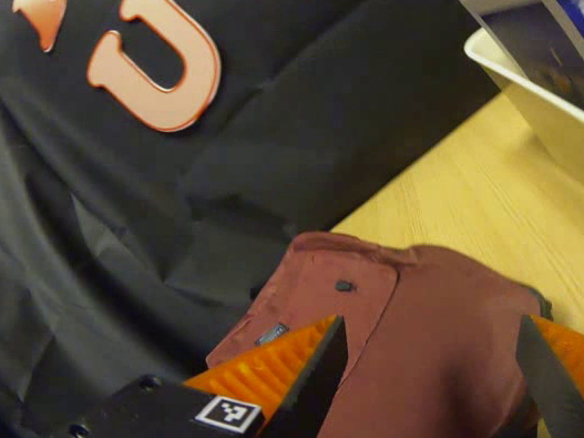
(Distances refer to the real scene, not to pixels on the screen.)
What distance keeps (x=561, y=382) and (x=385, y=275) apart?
26.6cm

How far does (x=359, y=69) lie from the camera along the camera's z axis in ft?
1.853

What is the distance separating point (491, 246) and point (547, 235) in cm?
7.6

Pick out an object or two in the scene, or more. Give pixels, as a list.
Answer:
- soft maroon fabric schoolbag [422,362]

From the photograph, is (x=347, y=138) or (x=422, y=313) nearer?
(x=422, y=313)

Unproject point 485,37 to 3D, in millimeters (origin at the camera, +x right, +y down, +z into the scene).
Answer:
(194, -224, 291)

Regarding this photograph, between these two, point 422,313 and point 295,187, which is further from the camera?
point 295,187

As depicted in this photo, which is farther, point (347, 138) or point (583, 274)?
point (347, 138)

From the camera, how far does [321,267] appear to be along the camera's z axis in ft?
1.454

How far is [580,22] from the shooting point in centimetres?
11.7

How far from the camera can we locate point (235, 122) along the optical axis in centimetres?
67.8

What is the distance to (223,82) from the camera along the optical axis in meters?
0.620

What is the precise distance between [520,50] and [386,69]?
0.361 meters

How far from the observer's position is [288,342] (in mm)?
135

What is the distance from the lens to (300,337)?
0.139 m

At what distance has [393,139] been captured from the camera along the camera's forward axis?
653 mm

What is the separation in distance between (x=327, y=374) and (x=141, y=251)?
764mm

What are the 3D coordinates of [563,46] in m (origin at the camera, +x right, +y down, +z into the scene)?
(0.164, -0.126, 0.150)
